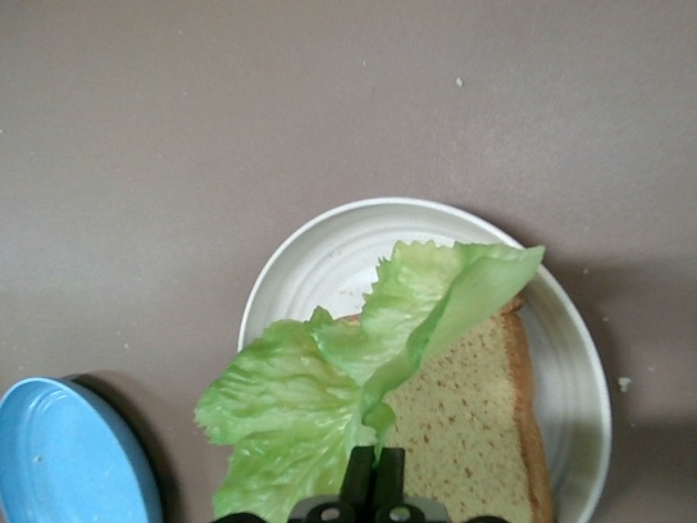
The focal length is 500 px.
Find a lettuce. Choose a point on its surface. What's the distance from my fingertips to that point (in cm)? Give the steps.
Where the fingertips would meet: at (380, 478), depth ≈ 16.4 cm
Lettuce: at (297, 398), depth ≈ 16.5 cm
Forward = object depth - fingertip depth = 16.5 - 16.4 = 0.1 cm
Right of the fingertips ≈ -2.8 cm
Down from the fingertips ≈ -2.7 cm
Total distance = √(forward² + right² + down²) = √(0.1² + (-2.8)² + (-2.7)²) = 3.9 cm
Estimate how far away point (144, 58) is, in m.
0.32
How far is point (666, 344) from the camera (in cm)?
20.9
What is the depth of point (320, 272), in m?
0.27
